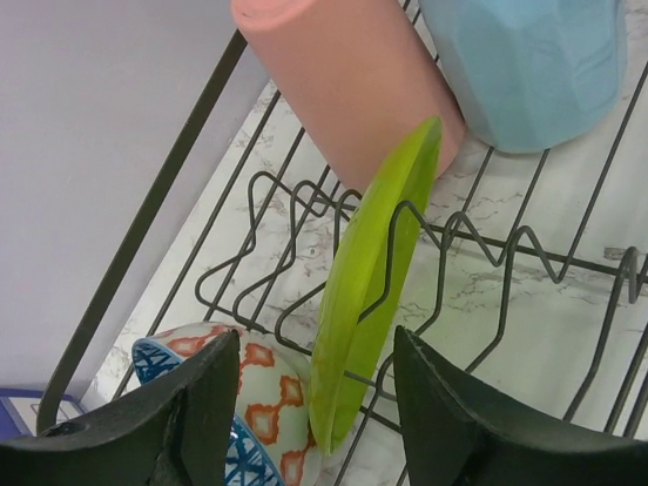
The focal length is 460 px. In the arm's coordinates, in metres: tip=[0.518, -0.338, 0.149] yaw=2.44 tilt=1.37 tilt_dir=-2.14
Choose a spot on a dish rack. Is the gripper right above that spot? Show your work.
Dish rack: pixel (632, 287)
Going straight down, the gripper lands at: (347, 357)
Gap right in the image ≈ 0.100 m
Gap up in the image ≈ 0.047 m
Image right, in the arm's axes = (cos(yaw), sin(yaw)) = (cos(2.44), sin(2.44)) = (-0.764, 0.645)
Image up, in the arm's axes = (-sin(yaw), cos(yaw)) = (-0.645, -0.764)
Move = gap right × image right + gap up × image up = 0.100 × (-0.764, 0.645) + 0.047 × (-0.645, -0.764) = (-0.107, 0.029) m
Target = tip + move = (0.518, -0.338) + (-0.107, 0.029) = (0.411, -0.309) m
Length of the move = √((-0.107)² + 0.029²) = 0.111 m
Lined up (within 0.02 m)? 0.111 ≥ 0.02, so no
